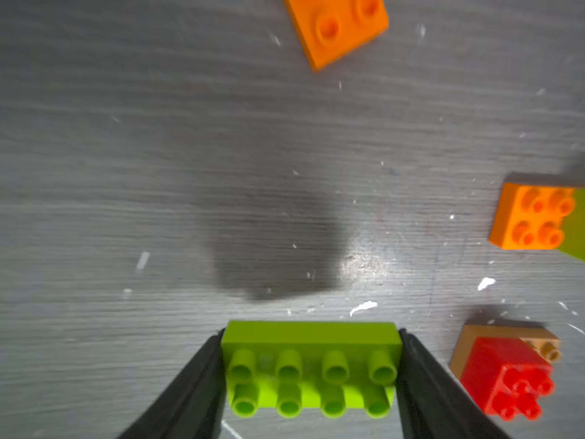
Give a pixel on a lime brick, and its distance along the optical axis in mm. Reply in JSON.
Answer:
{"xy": [309, 376], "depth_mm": 85}

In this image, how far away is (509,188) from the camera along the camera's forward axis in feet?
0.39

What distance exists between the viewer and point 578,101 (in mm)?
111

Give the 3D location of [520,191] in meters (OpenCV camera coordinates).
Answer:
(0.111, -0.013, 0.113)

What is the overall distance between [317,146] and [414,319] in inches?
4.28

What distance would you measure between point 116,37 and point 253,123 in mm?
54

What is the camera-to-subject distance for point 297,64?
0.10 m

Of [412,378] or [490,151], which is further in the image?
[490,151]

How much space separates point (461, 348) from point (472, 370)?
1.3 cm

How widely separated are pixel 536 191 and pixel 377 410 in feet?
0.40

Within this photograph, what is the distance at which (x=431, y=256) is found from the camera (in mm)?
129

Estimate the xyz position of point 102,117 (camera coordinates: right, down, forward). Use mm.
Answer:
(-72, -37, 97)

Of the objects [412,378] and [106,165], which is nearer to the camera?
[412,378]

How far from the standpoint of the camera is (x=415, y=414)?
7.8cm

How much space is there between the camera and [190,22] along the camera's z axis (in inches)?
3.54

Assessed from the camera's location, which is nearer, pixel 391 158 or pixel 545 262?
pixel 391 158

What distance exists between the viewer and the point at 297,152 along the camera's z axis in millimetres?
107

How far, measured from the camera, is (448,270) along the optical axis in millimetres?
133
